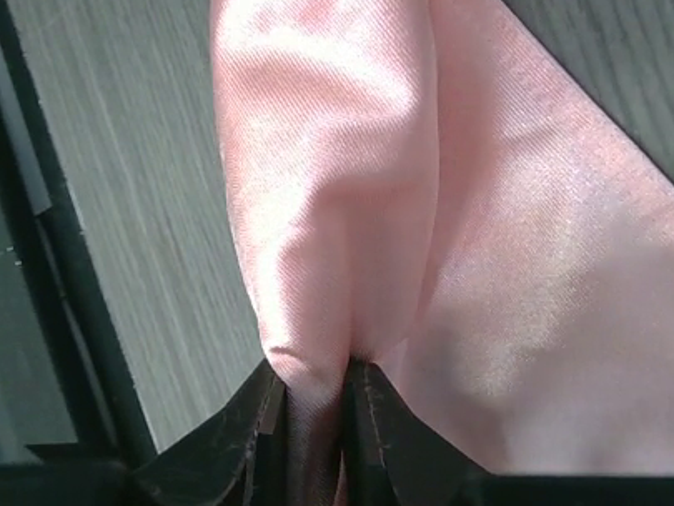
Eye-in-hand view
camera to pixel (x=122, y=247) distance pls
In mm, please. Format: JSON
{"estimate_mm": 204}
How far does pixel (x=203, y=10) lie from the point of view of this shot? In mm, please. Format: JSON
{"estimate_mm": 174}
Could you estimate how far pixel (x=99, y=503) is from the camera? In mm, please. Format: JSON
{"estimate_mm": 36}
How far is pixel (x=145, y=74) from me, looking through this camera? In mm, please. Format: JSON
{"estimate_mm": 189}
